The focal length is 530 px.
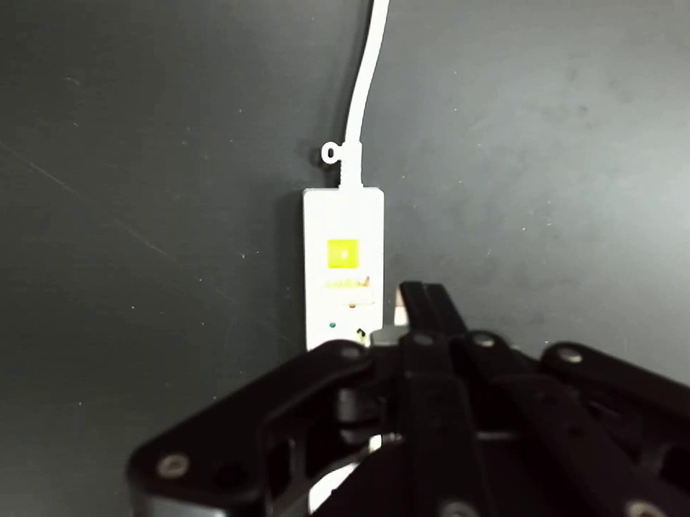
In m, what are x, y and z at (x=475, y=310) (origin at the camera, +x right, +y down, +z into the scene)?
(0.094, 0.038, 0.385)

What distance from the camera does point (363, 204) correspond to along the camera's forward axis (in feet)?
1.102

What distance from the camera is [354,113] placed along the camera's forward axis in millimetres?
332

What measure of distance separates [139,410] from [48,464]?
80 millimetres

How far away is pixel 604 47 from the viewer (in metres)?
0.356

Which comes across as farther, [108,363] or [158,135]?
[108,363]

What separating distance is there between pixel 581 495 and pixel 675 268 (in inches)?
14.88

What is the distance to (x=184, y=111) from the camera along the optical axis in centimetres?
34.2

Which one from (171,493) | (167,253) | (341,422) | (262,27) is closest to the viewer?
(171,493)

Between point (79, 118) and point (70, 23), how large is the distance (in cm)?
5.8

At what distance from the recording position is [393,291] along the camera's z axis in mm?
377

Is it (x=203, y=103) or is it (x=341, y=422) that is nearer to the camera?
(x=341, y=422)

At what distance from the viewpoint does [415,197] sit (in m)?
0.365

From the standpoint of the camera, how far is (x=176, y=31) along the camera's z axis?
0.332 m

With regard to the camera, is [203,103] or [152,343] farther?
[152,343]

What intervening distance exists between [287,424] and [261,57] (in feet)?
0.959

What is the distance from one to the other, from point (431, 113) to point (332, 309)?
147 mm

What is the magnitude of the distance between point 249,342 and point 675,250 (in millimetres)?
315

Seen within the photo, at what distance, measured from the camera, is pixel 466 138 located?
360 mm

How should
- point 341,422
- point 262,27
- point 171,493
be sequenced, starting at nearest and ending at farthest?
point 171,493, point 341,422, point 262,27

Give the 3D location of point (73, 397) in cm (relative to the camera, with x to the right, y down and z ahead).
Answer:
(-19.5, 10.0, 37.3)

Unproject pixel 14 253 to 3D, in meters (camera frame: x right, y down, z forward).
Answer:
(-0.224, -0.004, 0.351)

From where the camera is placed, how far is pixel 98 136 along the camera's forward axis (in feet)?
1.117
